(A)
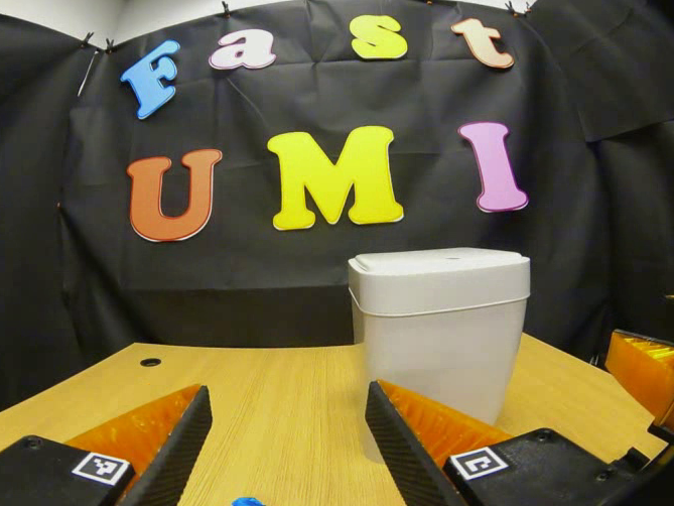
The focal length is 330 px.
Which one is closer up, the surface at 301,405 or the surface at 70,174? The surface at 301,405.
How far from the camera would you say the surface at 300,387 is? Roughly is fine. 23 in.
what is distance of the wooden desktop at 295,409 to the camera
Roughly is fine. 19 in.
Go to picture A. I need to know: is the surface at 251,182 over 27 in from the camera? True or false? True.
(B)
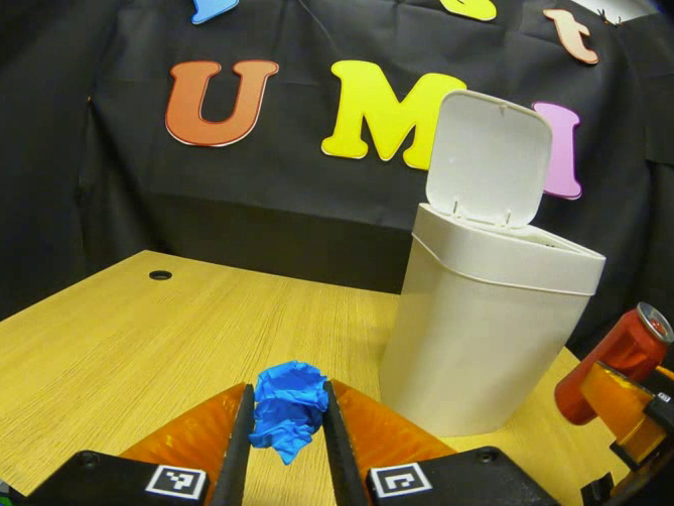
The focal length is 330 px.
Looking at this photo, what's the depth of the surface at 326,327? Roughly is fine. 23 in.
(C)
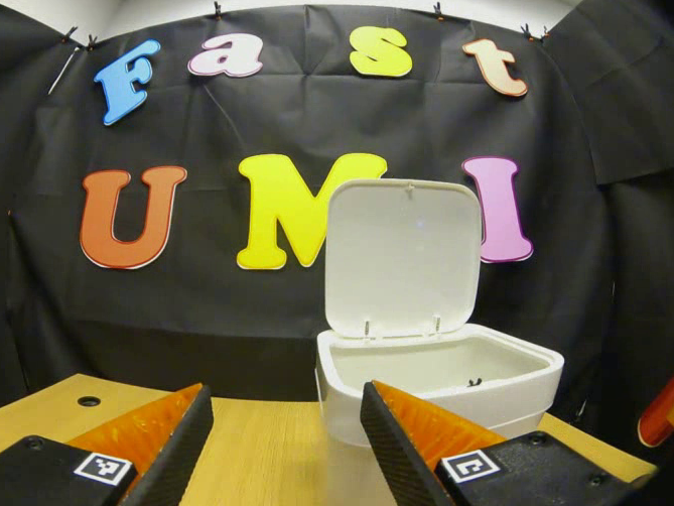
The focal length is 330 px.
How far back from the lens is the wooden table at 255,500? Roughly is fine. 12 in.
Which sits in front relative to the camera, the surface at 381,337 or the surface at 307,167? The surface at 381,337.
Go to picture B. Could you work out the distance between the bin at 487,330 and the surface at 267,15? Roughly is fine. 37 in.
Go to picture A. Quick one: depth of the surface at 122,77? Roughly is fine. 34 in.
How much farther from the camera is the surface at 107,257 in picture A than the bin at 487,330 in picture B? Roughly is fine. 23 in.
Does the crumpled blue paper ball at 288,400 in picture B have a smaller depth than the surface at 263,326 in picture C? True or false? True.
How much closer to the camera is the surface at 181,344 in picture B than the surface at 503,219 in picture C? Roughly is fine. 12 in.
